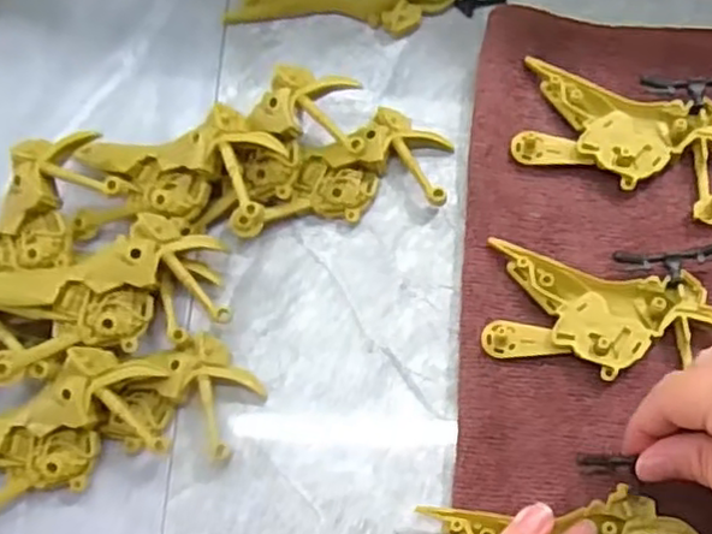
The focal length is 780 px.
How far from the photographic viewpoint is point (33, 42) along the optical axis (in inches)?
16.50

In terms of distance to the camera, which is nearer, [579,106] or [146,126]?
[579,106]

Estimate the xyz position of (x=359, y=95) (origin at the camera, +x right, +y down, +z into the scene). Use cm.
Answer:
(0.5, -7.7, 38.3)

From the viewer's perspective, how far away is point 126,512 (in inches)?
12.84

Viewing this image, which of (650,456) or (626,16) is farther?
(626,16)

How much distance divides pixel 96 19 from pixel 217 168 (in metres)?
0.118

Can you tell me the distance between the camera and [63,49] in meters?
0.416

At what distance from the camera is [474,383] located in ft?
1.030

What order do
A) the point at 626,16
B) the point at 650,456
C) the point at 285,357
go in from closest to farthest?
the point at 650,456 → the point at 285,357 → the point at 626,16

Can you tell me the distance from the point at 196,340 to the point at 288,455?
6.0cm

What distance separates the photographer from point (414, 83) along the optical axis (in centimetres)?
38.2

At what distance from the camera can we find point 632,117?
13.57 inches

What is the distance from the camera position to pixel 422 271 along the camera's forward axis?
0.346 meters

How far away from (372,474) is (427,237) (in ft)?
0.351

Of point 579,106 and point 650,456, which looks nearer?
point 650,456

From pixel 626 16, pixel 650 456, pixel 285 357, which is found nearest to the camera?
pixel 650 456

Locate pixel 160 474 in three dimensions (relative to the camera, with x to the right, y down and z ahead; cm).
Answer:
(-7.8, 8.6, 33.0)

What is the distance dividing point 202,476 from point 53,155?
0.477 feet

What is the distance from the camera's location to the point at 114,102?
400 mm

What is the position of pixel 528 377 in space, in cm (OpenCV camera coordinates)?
(7.2, 4.6, 31.4)

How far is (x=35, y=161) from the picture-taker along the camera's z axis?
1.167ft

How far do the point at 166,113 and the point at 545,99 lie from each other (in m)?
0.175

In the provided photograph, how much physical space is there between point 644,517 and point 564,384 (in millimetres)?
63
